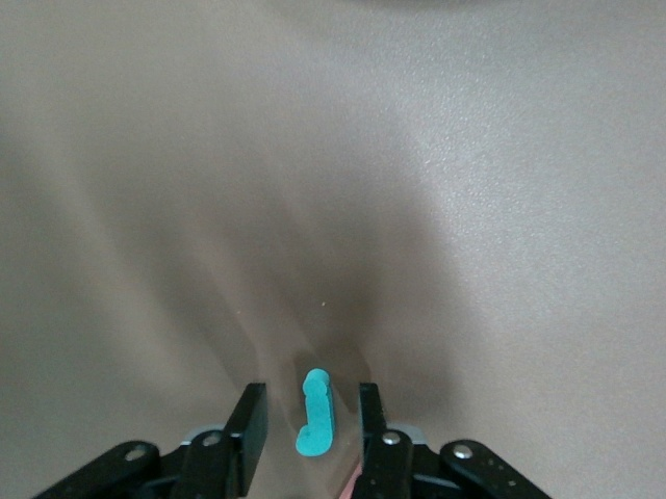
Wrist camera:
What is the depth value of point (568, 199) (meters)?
0.141
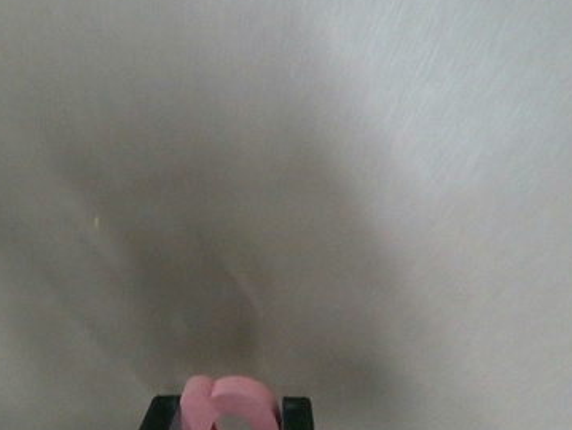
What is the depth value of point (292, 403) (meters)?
0.157
